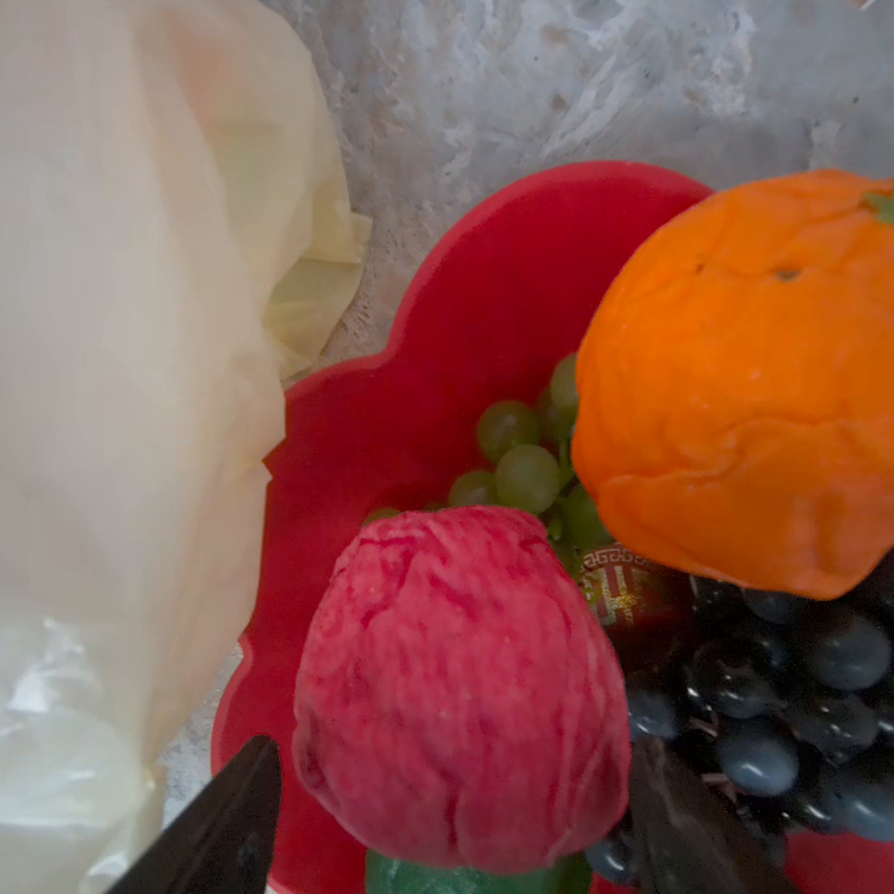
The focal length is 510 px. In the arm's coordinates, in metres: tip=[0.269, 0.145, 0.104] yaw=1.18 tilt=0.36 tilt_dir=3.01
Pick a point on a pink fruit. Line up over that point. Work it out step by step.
Pink fruit: pixel (464, 693)
Going straight down, the gripper lands at: (450, 752)
Offset right in the image ≈ 0.002 m
Offset up in the image ≈ 0.015 m
Image right, in the arm's axes = (cos(yaw), sin(yaw)) = (cos(1.18), sin(1.18)) = (0.381, 0.925)
Image up, in the arm's axes = (-sin(yaw), cos(yaw)) = (-0.925, 0.381)
Move = offset right × image right + offset up × image up = 0.002 × (0.381, 0.925) + 0.015 × (-0.925, 0.381) = (-0.013, 0.008) m
Target = tip + move = (0.269, 0.145) + (-0.013, 0.008) = (0.256, 0.153) m
Length of the move = √((-0.013)² + 0.008²) = 0.015 m
Lined up before the move (within 0.02 m)? 0.015 < 0.02, so yes
